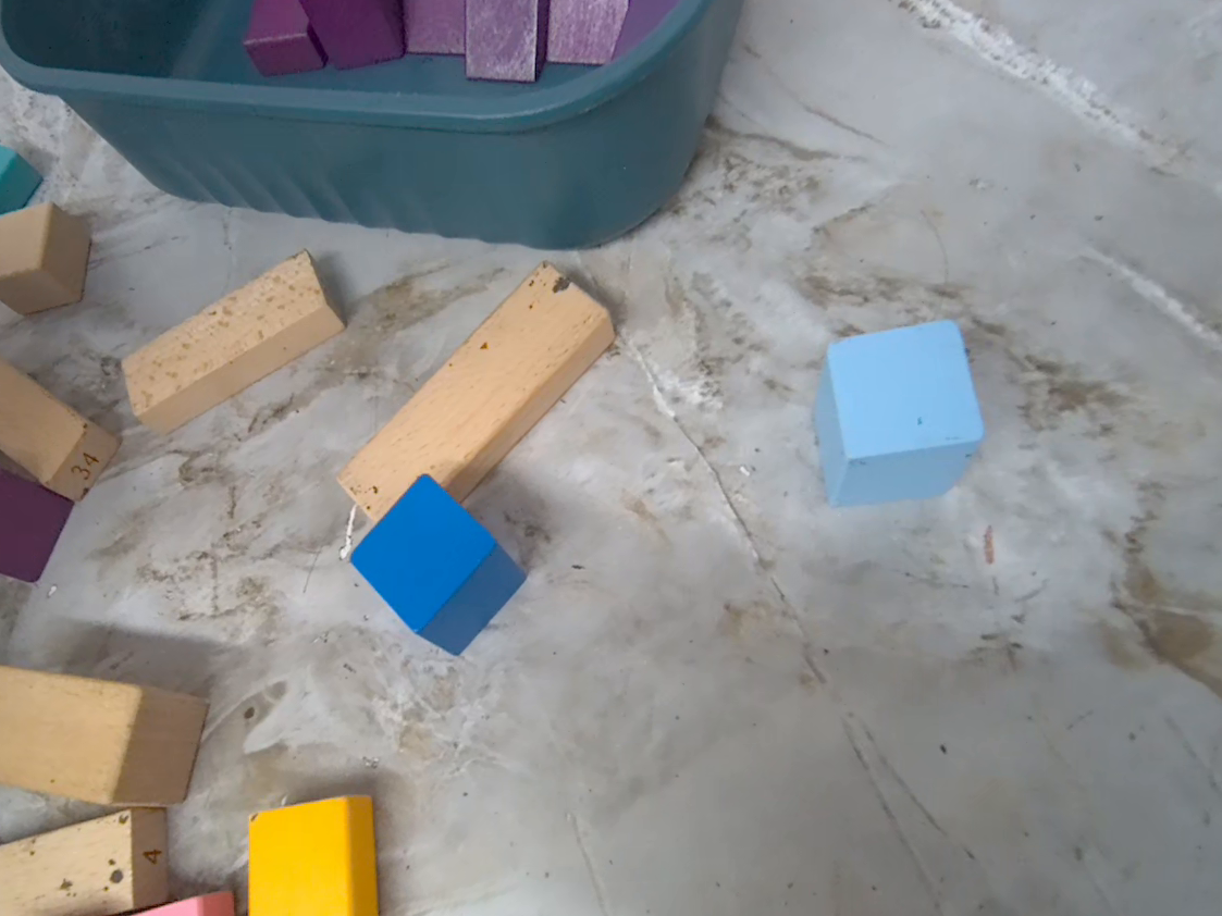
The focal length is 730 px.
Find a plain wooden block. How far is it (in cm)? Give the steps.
Pixel: (276, 318)
Edges: (130, 403), (322, 291)
Apparent span = sqrt((322 - 130)^2 + (403 - 291)^2) = 222 px
Real span ≈ 7.4 cm
Depth = focal length * real span / apparent span = 730 * 7.4 / 222 = 24.3 cm
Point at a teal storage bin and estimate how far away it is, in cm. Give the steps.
Pixel: (399, 145)
Edges: (13, 77), (719, 77)
Apparent span = 719 - 13 = 706 px
Real span ≈ 21.4 cm
Depth = focal length * real span / apparent span = 730 * 21.4 / 706 = 22.1 cm
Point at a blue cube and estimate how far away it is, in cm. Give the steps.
Pixel: (429, 557)
Edges: (383, 517), (491, 619)
Apparent span = sqrt((491 - 383)^2 + (619 - 517)^2) = 149 px
Real span ≈ 3.8 cm
Depth = focal length * real span / apparent span = 730 * 3.8 / 149 = 18.6 cm
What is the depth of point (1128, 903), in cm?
15.5
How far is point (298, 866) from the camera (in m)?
0.185
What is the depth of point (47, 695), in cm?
20.2
